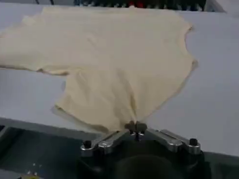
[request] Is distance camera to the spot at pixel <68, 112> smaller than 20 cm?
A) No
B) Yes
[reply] A
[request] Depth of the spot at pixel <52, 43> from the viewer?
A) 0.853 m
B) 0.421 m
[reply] B
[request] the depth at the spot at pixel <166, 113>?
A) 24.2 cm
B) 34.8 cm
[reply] A
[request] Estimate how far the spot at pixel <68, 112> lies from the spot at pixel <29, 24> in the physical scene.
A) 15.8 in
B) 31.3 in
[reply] A
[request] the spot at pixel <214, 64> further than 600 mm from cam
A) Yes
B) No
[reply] B
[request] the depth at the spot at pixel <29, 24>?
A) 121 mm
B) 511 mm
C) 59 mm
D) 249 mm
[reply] B
